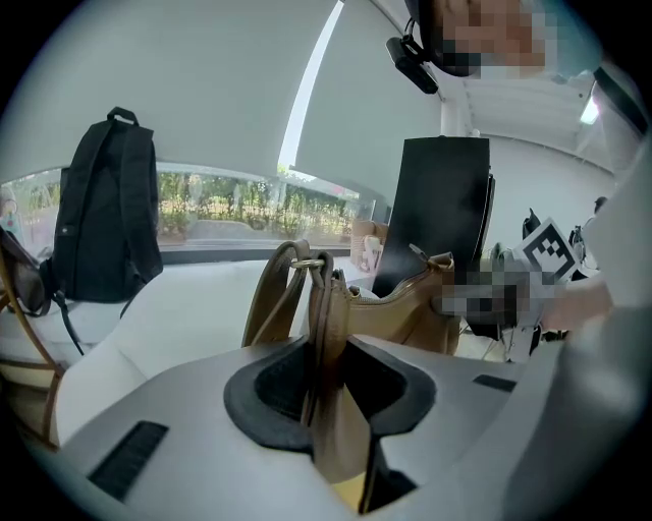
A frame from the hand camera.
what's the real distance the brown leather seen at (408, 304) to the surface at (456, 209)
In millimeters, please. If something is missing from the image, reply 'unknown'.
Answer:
502
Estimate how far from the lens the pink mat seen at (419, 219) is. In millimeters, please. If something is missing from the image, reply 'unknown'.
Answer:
unknown
